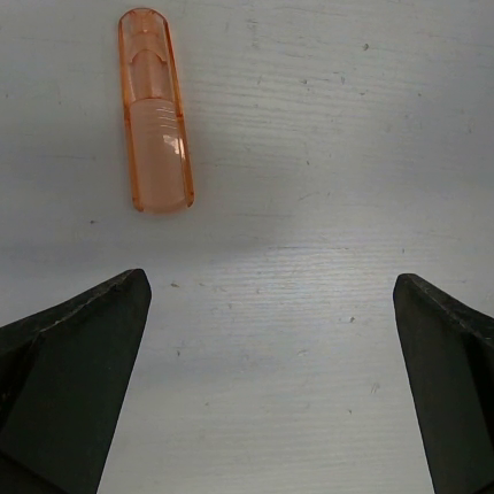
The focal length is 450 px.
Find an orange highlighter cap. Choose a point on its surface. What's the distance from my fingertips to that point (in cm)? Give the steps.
Where the fingertips would meet: at (269, 282), depth ≈ 14.9 cm
Orange highlighter cap: at (162, 187), depth ≈ 19.4 cm
Forward = object depth - fingertip depth = 19.4 - 14.9 = 4.5 cm
Right of the fingertips ≈ -4.8 cm
Down from the fingertips ≈ -3.6 cm
Total distance = sqrt(forward^2 + right^2 + down^2) = sqrt(4.5^2 + (-4.8)^2 + (-3.6)^2) = 7.5 cm
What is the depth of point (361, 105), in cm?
21.9
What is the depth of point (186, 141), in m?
0.20
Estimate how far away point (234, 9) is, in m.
0.20
